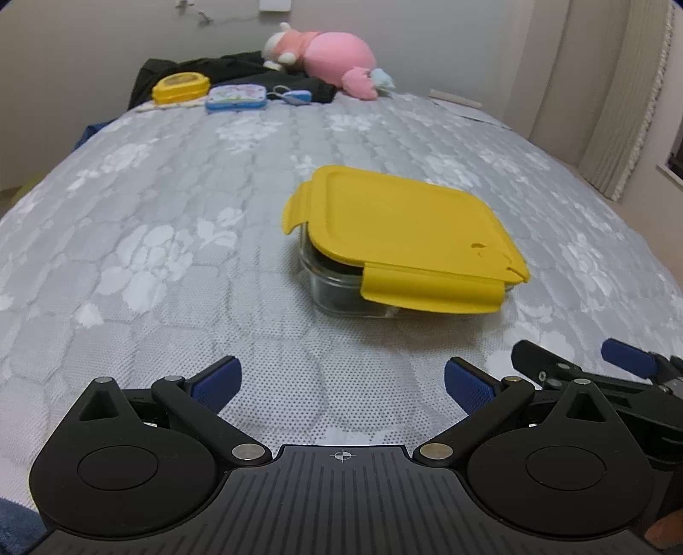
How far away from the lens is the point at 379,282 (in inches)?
8.45

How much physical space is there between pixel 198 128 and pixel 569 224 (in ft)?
2.547

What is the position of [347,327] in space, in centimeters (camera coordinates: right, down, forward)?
(0.4, 3.8, 26.2)

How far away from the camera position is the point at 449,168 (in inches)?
22.41

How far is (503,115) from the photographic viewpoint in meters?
1.292

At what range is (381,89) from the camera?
100.5 cm

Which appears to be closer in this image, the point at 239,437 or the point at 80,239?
the point at 239,437

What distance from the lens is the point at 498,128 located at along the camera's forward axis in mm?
1045

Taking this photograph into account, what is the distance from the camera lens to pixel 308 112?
0.709m

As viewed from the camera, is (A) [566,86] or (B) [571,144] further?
(B) [571,144]

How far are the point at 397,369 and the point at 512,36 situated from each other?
1687 millimetres

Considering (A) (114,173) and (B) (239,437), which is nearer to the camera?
(B) (239,437)

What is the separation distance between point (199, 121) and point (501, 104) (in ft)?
4.609

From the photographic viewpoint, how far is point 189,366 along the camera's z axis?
207mm

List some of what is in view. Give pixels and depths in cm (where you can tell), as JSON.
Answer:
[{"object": "bed", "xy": [171, 239], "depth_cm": 30.2}, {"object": "glass container", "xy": [342, 295]}]

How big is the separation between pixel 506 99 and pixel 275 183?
1438 mm

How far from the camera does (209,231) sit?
321 mm

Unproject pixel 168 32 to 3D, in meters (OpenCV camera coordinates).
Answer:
(-0.748, -1.071, 0.902)
